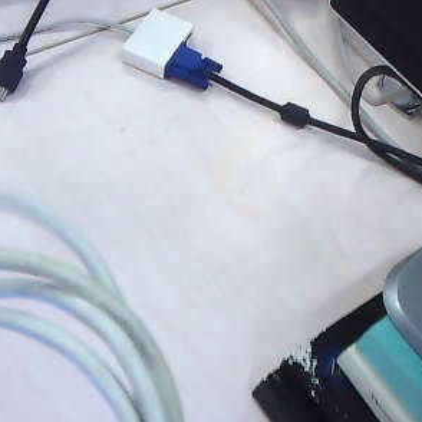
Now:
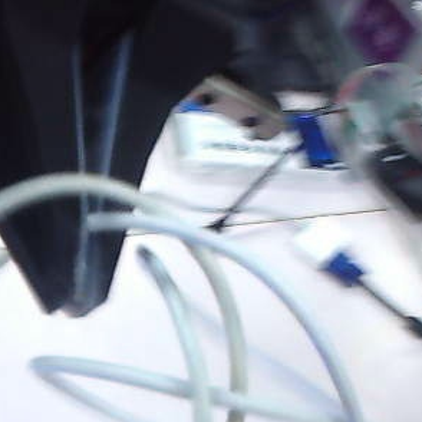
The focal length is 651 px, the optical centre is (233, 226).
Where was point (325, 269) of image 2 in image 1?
[172, 73]
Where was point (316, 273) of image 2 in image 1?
[162, 82]
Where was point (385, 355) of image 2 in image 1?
[260, 158]
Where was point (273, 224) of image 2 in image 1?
[92, 36]
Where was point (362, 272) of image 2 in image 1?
[219, 65]
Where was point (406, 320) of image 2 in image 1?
[281, 110]
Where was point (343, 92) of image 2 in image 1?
out of view
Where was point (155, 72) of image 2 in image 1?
moved
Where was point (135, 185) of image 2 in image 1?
moved
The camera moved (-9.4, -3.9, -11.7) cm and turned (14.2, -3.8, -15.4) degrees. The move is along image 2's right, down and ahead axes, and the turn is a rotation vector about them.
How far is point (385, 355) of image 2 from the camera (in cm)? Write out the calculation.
In image 1: (260, 158)
Lens distortion: small
With the camera's turn undone = (260, 158) rotated by (-14.2, 3.8, 15.4) degrees = (299, 334)
Shift in x = 299 − 385 = -86 px
Pixels from centre = 299 − 233 = 66 px
Depth = (focal length × move right − pixels from centre × move ahead) / shift = (651 × (-9.4) − 66 × (-11.7)) / (-86) = (-6119.4 − (-772.2)) / (-86) = -5347.2 / (-86) = 62.2 cm
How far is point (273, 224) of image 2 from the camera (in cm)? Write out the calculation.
In image 1: (92, 36)
Lens distortion: small
With the camera's turn undone = (92, 36) rotated by (-14.2, 3.8, 15.4) degrees = (173, 179)
Shift in x = 173 − 273 = -100 px
Pixels from centre = 173 − 233 = -60 px
Depth = (focal length × move right − pixels from centre × move ahead) / shift = (651 × (-9.4) − (-60) × (-11.7)) / (-100) = (-6119.4 − 702) / (-100) = -6821.4 / (-100) = 68.2 cm
